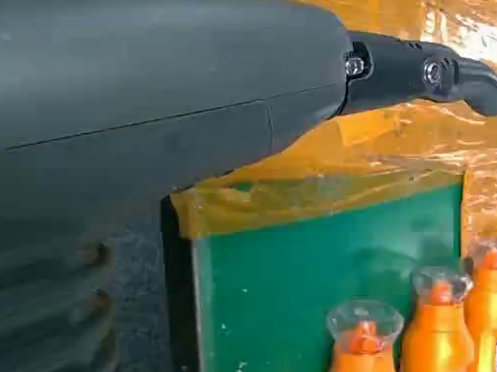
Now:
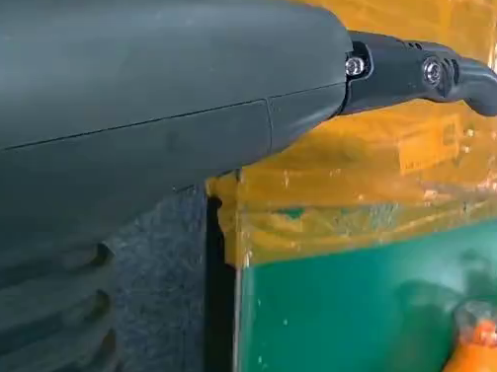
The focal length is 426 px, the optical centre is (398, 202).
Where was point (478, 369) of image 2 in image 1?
[438, 327]
